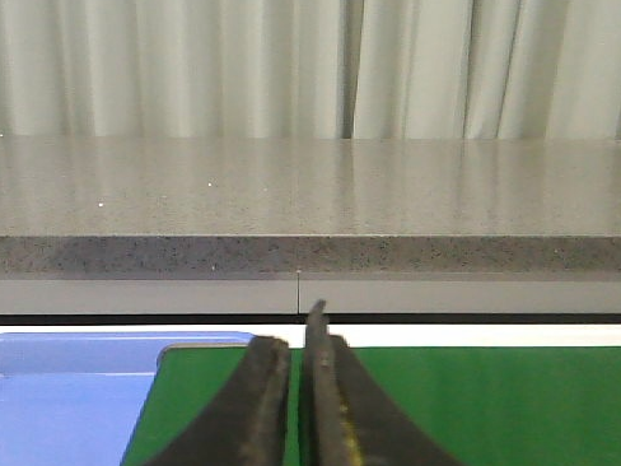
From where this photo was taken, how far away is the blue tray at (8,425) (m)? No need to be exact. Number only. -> 0.46
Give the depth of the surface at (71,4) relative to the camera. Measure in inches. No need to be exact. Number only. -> 42
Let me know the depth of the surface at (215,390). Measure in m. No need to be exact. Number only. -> 0.39
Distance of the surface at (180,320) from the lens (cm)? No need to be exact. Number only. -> 63
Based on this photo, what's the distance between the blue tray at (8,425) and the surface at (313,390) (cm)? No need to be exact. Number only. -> 44
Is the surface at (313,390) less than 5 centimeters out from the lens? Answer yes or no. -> No
